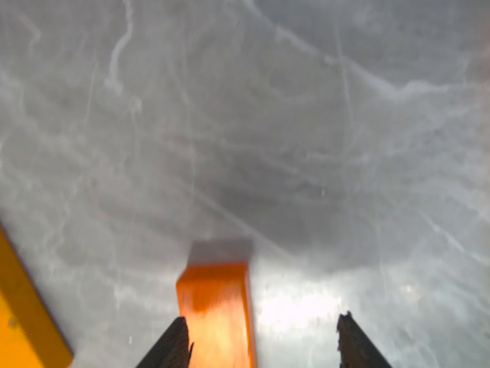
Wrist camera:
- Before grasping the darker orange block at (215, 298), should you move the gripper right? True or false?
- false
- How far does the hand need to go straight ahead to be even with the darker orange block at (215, 298)? In mm, please. No need to be exact.
- 14 millimeters
